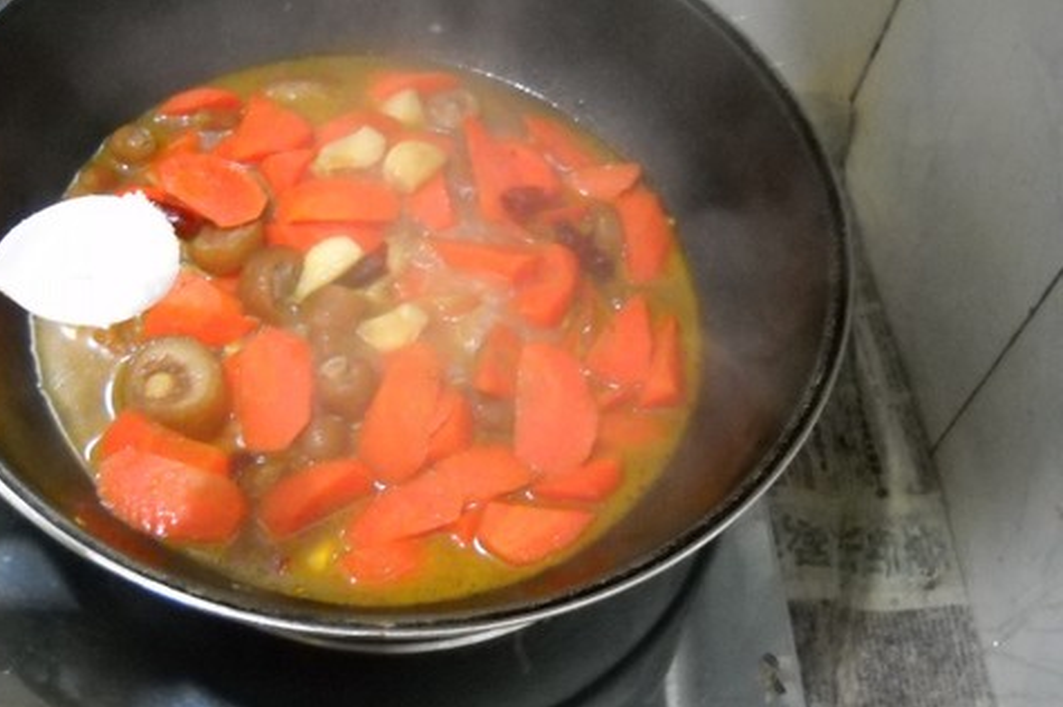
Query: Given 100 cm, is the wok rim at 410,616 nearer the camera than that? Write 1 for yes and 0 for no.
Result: 1
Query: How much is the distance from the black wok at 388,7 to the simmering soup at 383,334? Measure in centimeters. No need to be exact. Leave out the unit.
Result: 14
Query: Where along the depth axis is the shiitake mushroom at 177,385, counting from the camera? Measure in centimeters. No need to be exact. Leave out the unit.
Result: 71
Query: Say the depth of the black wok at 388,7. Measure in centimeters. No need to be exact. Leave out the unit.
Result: 81
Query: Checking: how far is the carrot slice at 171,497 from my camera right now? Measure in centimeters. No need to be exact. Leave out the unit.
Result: 69
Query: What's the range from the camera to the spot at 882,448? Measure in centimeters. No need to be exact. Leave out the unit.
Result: 85
